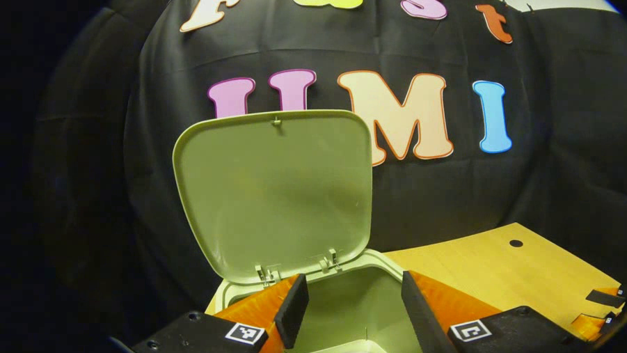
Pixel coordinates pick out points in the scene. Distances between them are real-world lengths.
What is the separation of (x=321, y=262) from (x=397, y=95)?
49.8 cm

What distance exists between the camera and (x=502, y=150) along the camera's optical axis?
1.816 ft

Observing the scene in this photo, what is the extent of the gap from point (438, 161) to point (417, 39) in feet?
1.381

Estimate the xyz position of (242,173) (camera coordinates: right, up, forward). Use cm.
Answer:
(-5.9, 0.3, 17.9)

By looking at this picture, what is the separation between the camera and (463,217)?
24.63 inches

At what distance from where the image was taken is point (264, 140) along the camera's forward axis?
0.567 ft

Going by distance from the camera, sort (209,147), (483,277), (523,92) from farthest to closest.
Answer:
(523,92) → (483,277) → (209,147)

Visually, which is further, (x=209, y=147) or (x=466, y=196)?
(x=466, y=196)

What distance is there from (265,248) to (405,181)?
0.487 m

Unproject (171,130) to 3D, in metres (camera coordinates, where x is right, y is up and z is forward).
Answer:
(-0.417, 0.147, 0.538)

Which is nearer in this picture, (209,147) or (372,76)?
(209,147)

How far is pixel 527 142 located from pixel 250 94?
0.954m

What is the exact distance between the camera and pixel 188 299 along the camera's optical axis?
0.730m

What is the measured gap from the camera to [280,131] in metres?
0.173

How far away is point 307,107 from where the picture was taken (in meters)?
0.524

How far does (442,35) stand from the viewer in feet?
1.521

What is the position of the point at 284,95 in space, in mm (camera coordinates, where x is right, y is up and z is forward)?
(-78, 225, 512)

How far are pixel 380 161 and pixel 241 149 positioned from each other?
462 millimetres

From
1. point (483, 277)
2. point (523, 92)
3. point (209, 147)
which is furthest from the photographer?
point (523, 92)

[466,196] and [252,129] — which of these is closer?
[252,129]

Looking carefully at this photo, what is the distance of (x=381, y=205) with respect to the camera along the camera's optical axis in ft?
1.992

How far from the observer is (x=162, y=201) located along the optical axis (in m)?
0.595

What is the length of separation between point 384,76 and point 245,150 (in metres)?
0.489
